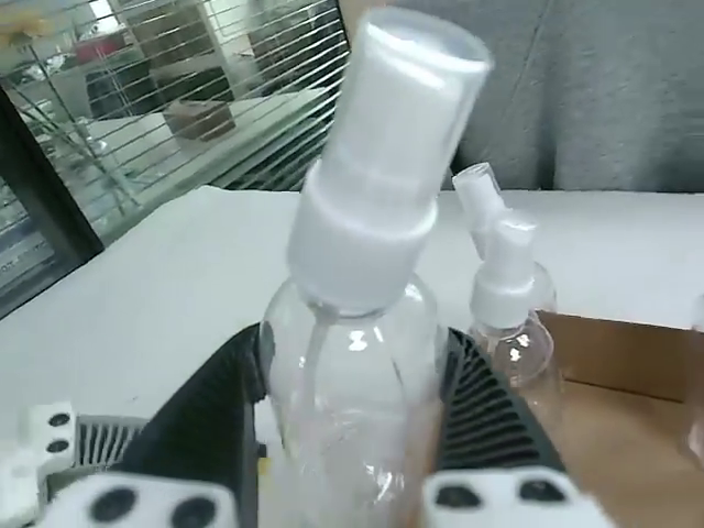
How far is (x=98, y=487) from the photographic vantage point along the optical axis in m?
0.074

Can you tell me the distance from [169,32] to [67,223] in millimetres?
343

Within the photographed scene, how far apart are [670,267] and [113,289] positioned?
0.549 m

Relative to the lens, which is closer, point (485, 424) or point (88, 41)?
point (485, 424)

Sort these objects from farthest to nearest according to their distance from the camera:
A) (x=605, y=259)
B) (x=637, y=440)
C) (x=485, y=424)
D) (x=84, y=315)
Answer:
1. (x=84, y=315)
2. (x=605, y=259)
3. (x=637, y=440)
4. (x=485, y=424)

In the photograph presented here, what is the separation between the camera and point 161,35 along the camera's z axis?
30.13 inches

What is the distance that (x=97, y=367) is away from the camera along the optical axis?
1.458 ft

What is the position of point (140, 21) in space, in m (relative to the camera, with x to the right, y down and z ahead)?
(-0.328, -0.358, 0.733)

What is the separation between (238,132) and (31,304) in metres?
0.458

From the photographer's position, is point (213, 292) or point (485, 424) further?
point (213, 292)

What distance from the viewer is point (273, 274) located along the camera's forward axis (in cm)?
50.2

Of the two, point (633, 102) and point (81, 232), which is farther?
point (81, 232)

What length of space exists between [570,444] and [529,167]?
30.0cm

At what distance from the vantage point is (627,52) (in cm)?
38.3

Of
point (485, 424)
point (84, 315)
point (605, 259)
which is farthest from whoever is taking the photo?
point (84, 315)

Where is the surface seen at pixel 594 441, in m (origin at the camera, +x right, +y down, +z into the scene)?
(0.125, 0.095, 0.268)

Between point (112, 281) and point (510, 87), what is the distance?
1.590 feet

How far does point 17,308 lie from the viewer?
1.996ft

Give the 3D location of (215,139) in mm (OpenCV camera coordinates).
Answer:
(-259, -219, 870)

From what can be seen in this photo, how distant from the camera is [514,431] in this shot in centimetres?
9.1

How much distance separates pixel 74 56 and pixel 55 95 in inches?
2.34

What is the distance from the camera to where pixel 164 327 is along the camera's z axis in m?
0.472

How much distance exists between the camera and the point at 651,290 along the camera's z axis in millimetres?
352
